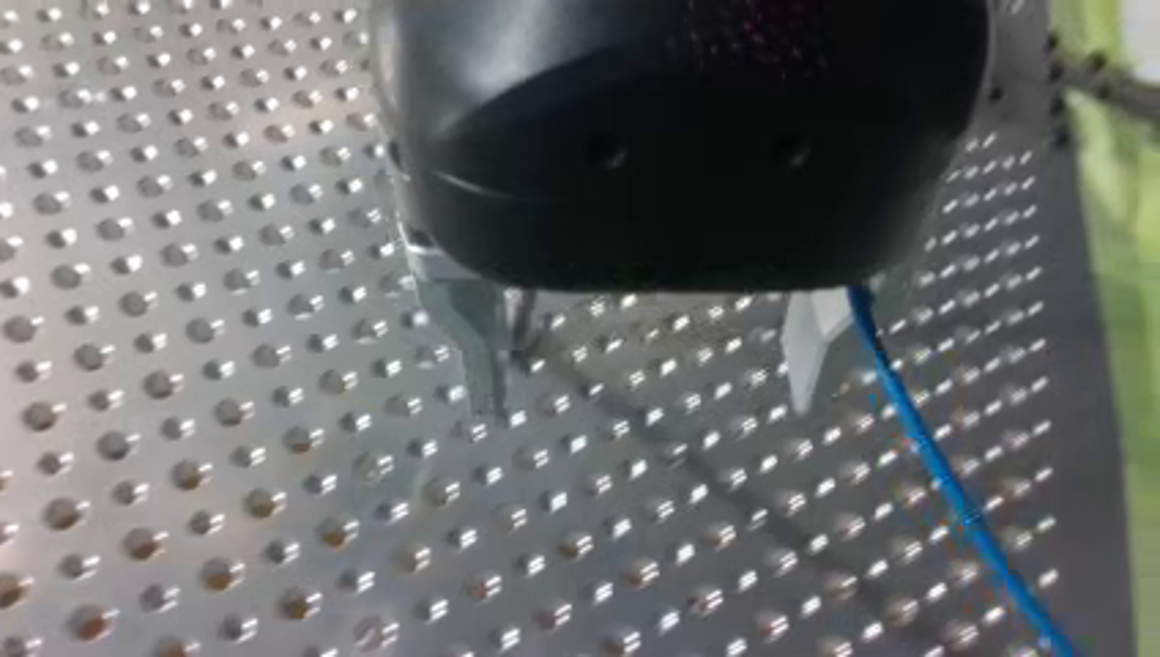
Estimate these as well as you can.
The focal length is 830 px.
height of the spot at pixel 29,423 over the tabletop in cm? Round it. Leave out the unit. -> 0
